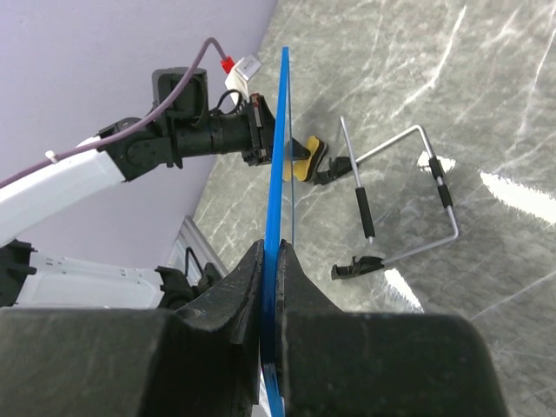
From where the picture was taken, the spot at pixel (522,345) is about three hundred six millimetres away.
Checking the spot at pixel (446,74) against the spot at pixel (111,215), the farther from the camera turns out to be the spot at pixel (111,215).
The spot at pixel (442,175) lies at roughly three hundred eighty-eight millimetres from the camera.
